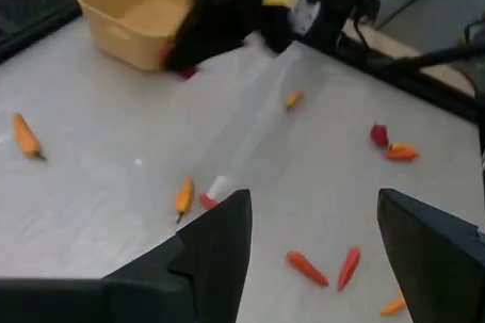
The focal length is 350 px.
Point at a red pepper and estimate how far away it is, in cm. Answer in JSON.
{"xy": [353, 259], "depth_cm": 41.7}
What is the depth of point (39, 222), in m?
0.352
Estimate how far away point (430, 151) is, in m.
0.598
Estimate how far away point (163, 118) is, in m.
0.476
